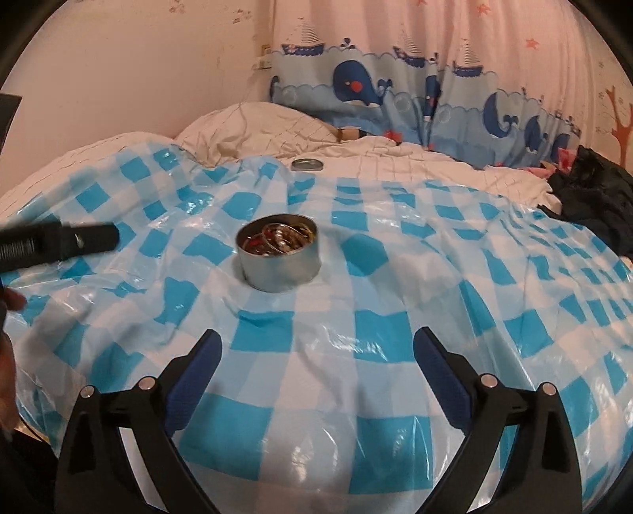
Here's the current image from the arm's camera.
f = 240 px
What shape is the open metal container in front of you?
Round, like a short cylinder.

Please compare the blue-and-white checked plastic sheet at x=435, y=276 and the whale-print cloth at x=395, y=99 and say which is nearer to the camera.
The blue-and-white checked plastic sheet.

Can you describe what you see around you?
A shiny blue-and-white checked plastic sheet is spread over cream bedding, with an open metal tin holding some small coppery items resting on it. Behind it hangs a fabric printed with whales and sailing boats, and a dark cloth lies off to the right. Two dark gripper fingers reach in from the bottom, and part of a person's hand shows at the left edge.

Depth check: which is nearer the camera, the point at x=355, y=394 or the point at x=287, y=112?
The point at x=355, y=394.

Can you estimate how far the point at x=422, y=170 is from the blue-and-white checked plastic sheet at x=435, y=276?
Approx. 61.2 centimeters.

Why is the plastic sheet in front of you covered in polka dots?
The sheet isn't dotted; it has a checked pattern.

